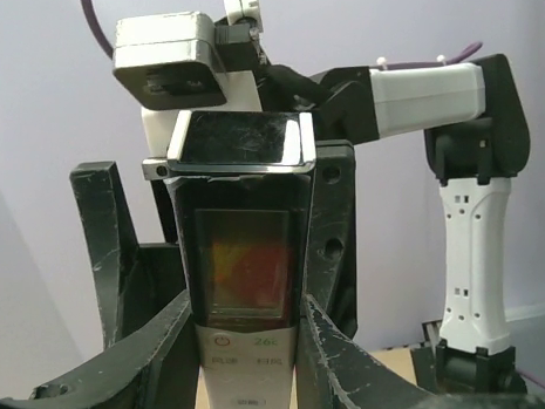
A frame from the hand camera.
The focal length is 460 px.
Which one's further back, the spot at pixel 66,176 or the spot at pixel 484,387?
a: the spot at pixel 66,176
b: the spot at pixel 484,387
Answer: a
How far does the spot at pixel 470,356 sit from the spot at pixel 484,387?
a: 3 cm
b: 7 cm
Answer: a
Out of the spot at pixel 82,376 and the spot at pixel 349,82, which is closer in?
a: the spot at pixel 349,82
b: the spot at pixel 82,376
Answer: b
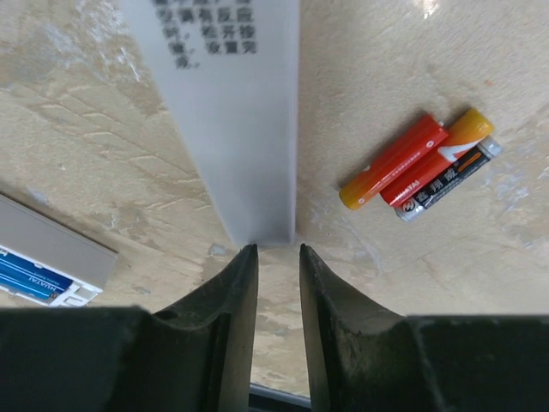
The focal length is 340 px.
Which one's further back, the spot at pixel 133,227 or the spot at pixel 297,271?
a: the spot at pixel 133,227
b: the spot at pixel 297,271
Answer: b
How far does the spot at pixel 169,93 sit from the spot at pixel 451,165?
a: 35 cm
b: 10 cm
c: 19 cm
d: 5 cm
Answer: b
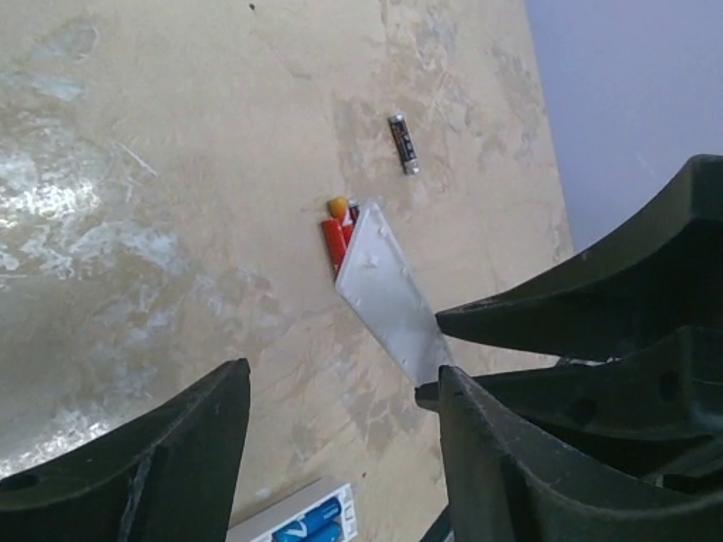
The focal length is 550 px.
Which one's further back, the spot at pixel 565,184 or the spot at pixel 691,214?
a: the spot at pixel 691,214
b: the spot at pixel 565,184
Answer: b
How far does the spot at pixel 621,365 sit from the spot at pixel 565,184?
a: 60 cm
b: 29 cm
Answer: a
